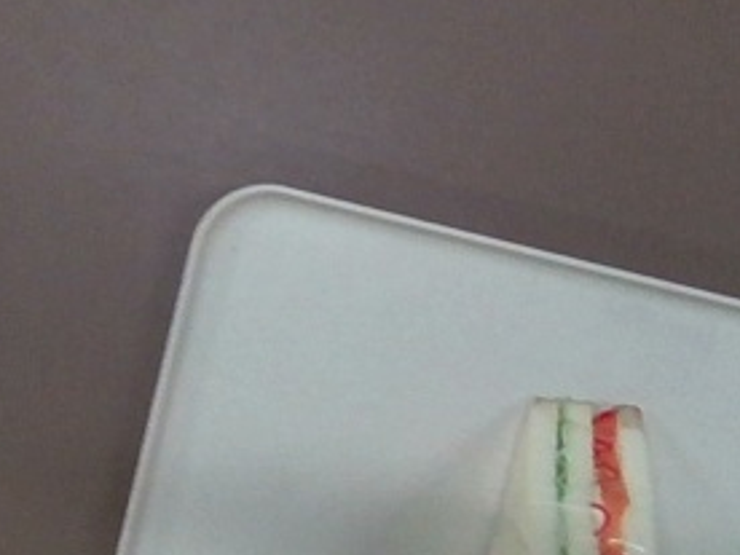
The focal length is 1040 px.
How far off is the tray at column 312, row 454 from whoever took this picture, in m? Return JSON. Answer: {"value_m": 0.459}
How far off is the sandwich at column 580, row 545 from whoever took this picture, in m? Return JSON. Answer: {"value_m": 0.429}
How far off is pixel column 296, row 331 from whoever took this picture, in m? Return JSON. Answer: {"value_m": 0.458}
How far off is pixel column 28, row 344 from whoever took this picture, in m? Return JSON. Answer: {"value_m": 0.456}
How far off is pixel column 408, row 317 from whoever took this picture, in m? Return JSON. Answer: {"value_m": 0.460}
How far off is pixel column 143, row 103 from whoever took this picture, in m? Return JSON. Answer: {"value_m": 0.458}
